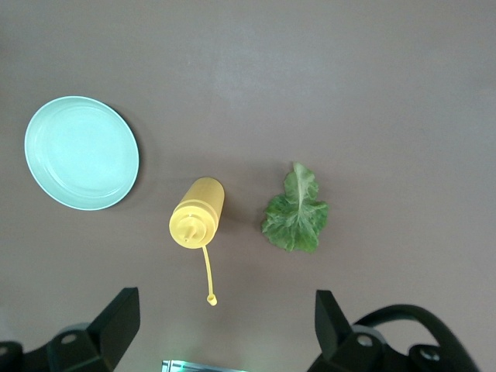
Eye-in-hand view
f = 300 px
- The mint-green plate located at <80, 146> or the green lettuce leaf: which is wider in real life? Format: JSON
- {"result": "mint-green plate"}
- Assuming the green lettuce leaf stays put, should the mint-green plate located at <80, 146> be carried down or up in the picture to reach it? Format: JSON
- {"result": "down"}
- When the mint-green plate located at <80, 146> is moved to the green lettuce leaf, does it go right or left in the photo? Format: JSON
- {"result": "right"}
